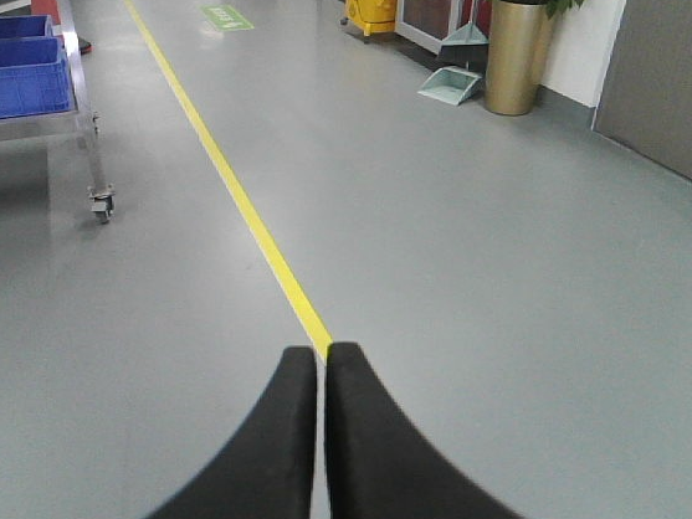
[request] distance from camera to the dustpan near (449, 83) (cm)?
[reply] Roughly 324.1 cm from the viewpoint.
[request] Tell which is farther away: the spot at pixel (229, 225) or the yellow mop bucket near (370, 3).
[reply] The yellow mop bucket near (370, 3), I'd say.
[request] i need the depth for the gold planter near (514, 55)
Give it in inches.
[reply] It's roughly 111.9 in from the lens.
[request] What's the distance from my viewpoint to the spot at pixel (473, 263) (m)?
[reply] Depth: 1.946 m.
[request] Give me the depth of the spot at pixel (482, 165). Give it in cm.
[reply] Estimated at 253.3 cm.
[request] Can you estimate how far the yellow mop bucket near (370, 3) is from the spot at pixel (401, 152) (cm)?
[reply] About 170.8 cm apart.
